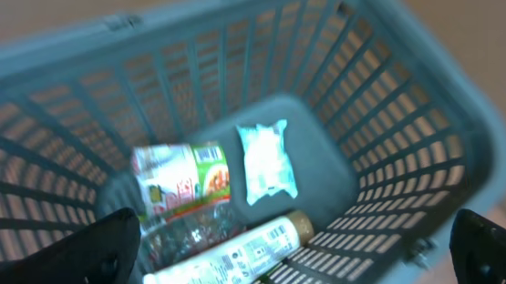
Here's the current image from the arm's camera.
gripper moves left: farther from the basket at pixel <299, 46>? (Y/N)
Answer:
Y.
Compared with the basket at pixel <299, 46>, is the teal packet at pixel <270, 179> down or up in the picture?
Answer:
Down.
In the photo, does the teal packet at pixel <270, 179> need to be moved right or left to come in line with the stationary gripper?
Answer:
Right.
